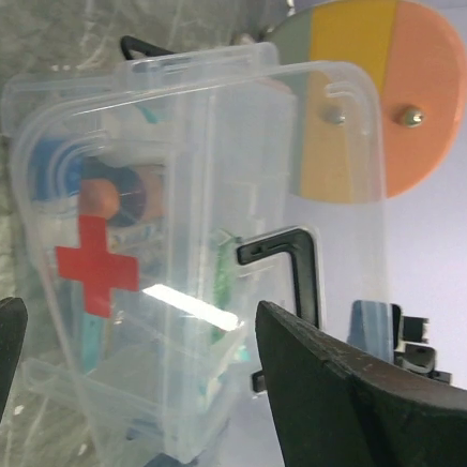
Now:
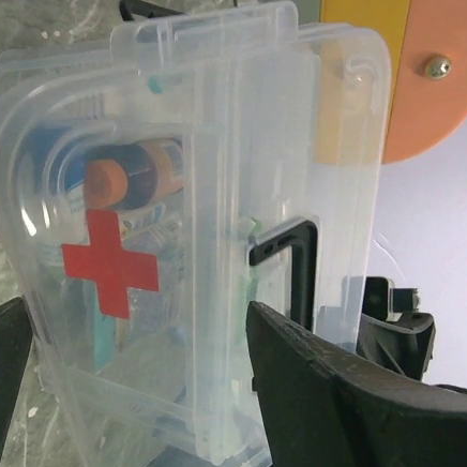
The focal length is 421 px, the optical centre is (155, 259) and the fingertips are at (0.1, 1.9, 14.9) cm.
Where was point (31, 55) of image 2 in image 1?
[40, 79]
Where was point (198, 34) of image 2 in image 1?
[184, 69]
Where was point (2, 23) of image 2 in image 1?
[20, 56]
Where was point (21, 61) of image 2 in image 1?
[32, 83]
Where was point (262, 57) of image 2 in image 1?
[241, 88]
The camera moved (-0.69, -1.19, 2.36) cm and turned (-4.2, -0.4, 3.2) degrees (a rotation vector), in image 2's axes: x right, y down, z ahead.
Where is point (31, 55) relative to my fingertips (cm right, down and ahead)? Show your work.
Match in image 1: (40, 79)
Lens distortion: small
With the camera's turn undone = (40, 79) rotated by (4.2, 0.4, -3.2) degrees = (28, 49)
Parallax in y = 49 - 55 = -6 px, too small to triangulate
Estimated depth: about 20.2 cm
Right of the camera = (x - centre x) * depth / focal length = (31 - 155) * 20.2 / 421 = -5.9 cm
Down from the camera = (y - centre y) * depth / focal length = (55 - 259) * 20.2 / 421 = -9.8 cm
From the fingertips = (right, down, depth) - fingertips = (-5.9, -9.8, 20.2) - (0.1, 1.9, 14.9) = (-6.0, -11.7, 5.3) cm
Is that point where the fingertips would close? no
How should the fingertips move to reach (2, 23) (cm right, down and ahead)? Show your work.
Match in image 1: (20, 56)
Lens distortion: small
With the camera's turn undone = (20, 56) rotated by (4.2, 0.4, -3.2) degrees = (6, 25)
Parallax in x = 6 - 2 = 4 px, too small to triangulate
Estimated depth: about 20.4 cm
Right of the camera: about -7.5 cm
Down from the camera: about -11.6 cm
From the fingertips = (right, down, depth) - fingertips = (-7.5, -11.6, 20.4) - (0.1, 1.9, 14.9) = (-7.6, -13.5, 5.5) cm
Is that point where the fingertips would close? no
